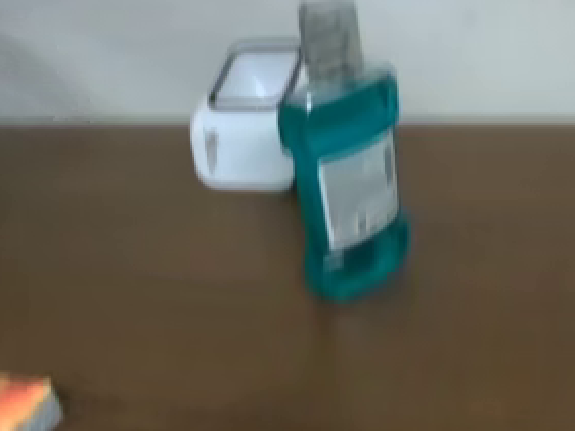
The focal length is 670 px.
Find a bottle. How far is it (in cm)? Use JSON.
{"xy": [338, 113], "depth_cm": 36.6}
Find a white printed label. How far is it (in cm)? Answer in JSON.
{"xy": [357, 176], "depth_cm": 39.1}
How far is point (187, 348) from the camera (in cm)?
40.3
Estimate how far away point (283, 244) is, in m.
0.49
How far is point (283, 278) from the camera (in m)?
0.45
